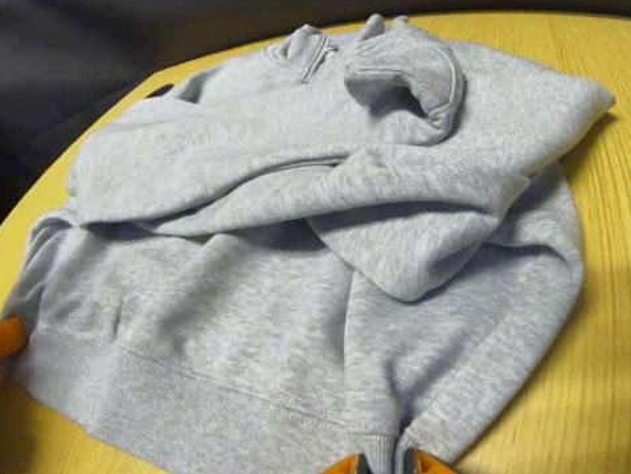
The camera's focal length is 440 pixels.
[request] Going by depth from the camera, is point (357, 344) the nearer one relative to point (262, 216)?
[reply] yes
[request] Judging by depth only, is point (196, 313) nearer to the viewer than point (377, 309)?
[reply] no
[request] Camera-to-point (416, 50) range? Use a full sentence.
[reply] The range from the camera to point (416, 50) is 26 centimeters.
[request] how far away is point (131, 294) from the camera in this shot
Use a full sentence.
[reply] The estimated depth of point (131, 294) from the camera is 25 centimeters.
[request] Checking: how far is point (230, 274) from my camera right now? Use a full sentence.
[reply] The range from the camera to point (230, 274) is 23 centimeters.
